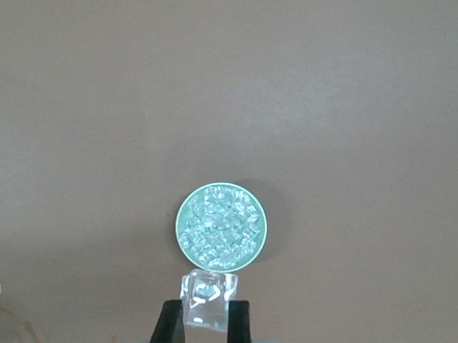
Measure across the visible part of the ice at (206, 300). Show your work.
Actual size: about 2.4 cm
Edge pixels: (203, 326), (211, 272)
Size in pixels = sqrt((211 - 203)^2 + (326 - 272)^2) = 55 px
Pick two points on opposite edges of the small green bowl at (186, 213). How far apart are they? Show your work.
Actual size: about 13.4 cm
Edge pixels: (176, 227), (266, 227)
Size in pixels = 266 - 176 = 90 px
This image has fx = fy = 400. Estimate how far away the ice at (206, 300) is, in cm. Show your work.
Depth = focal length * actual size / size in pixels = 400 * 2.4 / 55 = 17.5 cm
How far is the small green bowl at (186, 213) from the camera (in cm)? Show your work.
Depth = focal length * actual size / size in pixels = 400 * 13.4 / 90 = 59.6 cm
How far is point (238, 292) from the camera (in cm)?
65.6
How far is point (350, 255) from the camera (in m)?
0.643
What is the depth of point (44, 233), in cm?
64.9
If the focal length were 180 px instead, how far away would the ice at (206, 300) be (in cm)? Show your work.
Depth = focal length * actual size / size in pixels = 180 * 2.4 / 55 = 7.9 cm
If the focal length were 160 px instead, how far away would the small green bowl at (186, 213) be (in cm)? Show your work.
Depth = focal length * actual size / size in pixels = 160 * 13.4 / 90 = 23.8 cm
